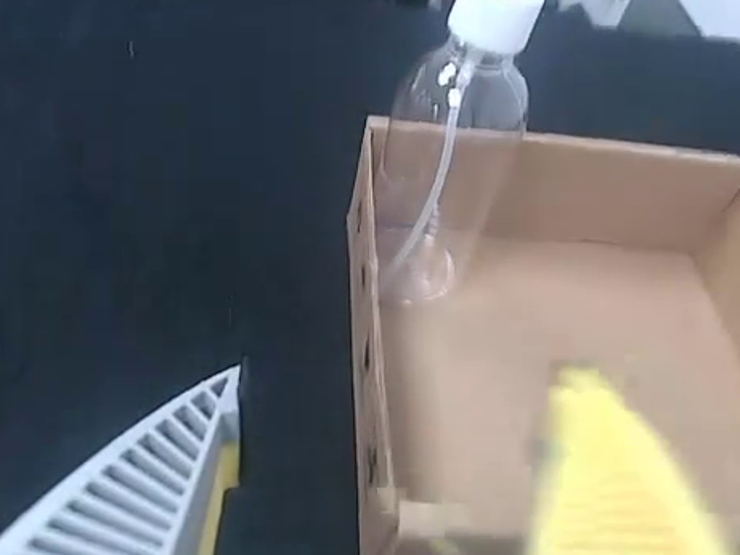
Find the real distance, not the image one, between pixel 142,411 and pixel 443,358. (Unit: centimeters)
11 cm
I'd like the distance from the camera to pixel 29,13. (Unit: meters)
0.37 m
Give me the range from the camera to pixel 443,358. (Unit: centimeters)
27 cm
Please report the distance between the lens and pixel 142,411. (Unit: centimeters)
23 cm
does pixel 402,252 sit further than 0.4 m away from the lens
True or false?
false
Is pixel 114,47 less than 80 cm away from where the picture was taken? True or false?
true
